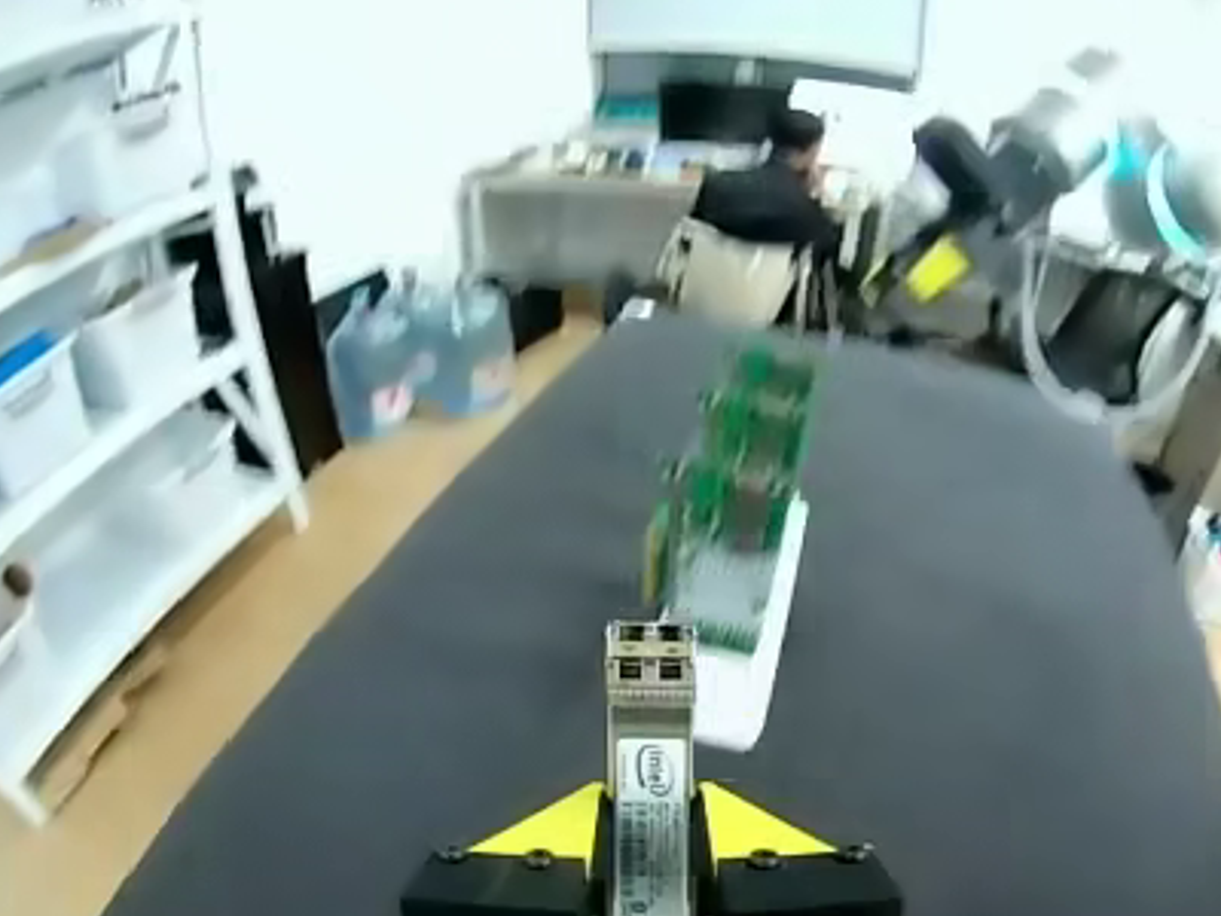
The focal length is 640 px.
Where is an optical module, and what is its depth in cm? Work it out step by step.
Location: (651, 722)
Edges: (605, 777), (694, 777)
Apparent size = 694 - 605 = 89 px
Physical size ≈ 1.6 cm
Depth = focal length · physical size / apparent size = 640 · 1.6 / 89 = 11.5 cm
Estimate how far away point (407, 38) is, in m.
1.830
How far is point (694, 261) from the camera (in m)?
1.876
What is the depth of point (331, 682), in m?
0.374
